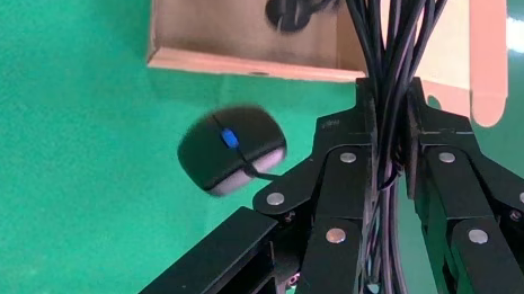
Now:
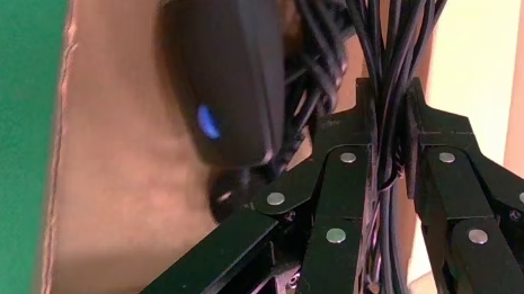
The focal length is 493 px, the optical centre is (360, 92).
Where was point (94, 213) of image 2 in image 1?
[177, 12]
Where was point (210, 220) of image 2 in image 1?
[243, 29]
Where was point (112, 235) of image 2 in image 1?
[187, 26]
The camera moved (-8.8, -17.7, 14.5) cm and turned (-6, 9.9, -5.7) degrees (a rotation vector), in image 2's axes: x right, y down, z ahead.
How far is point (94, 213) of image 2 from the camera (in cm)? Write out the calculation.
Same point in image 1: (177, 12)
Lens distortion: small
Corrected for the turn = (177, 12) rotated by (6, -9.9, 5.7) degrees = (79, -76)
Disparity in y = -76 - 213 = -289 px
Pixels from centre = -76 - 92 = -168 px
Depth = (focal length × move down - pixels from centre × move ahead) / disparity = (493 × (-17.7) - (-168) × 14.5) / (-289) = (-8726.1 - (-2436)) / (-289) = -6290.1 / (-289) = 21.8 cm
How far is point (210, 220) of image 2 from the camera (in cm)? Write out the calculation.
Same point in image 1: (243, 29)
Lens distortion: small
Corrected for the turn = (243, 29) rotated by (6, -9.9, 5.7) degrees = (155, -47)
Disparity in y = -47 - 220 = -267 px
Pixels from centre = -47 - 92 = -139 px
Depth = (focal length × move down - pixels from centre × move ahead) / disparity = (493 × (-17.7) - (-139) × 14.5) / (-267) = (-8726.1 - (-2015.5)) / (-267) = -6710.6 / (-267) = 25.1 cm
